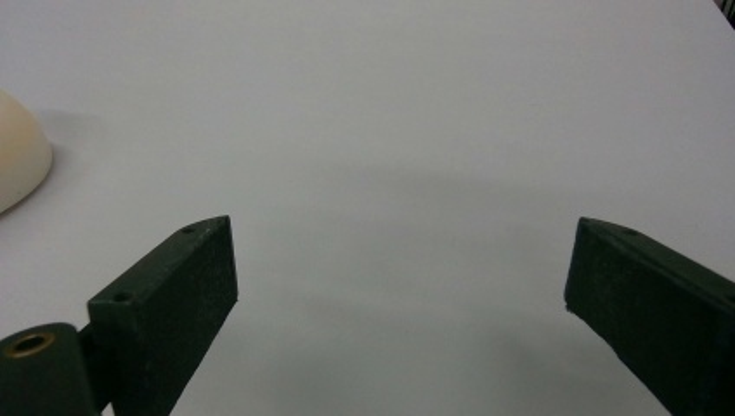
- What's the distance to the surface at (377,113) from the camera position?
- It's roughly 18.2 cm from the lens.
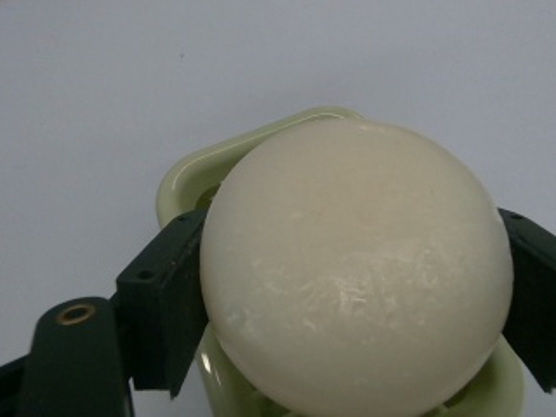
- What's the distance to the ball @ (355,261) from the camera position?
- It's roughly 6.5 cm from the lens.
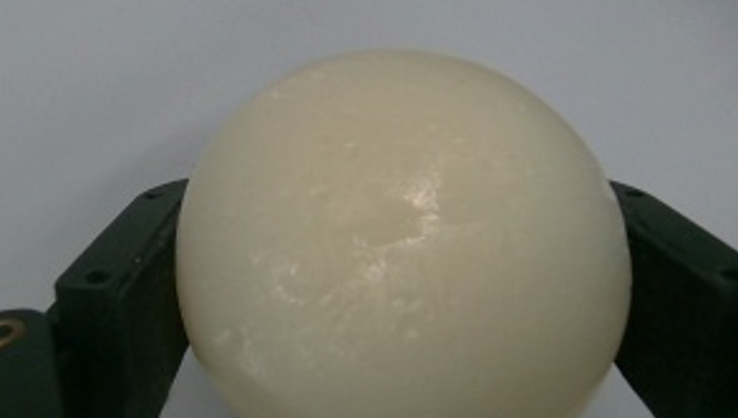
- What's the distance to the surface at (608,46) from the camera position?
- It's roughly 17.0 cm from the lens.
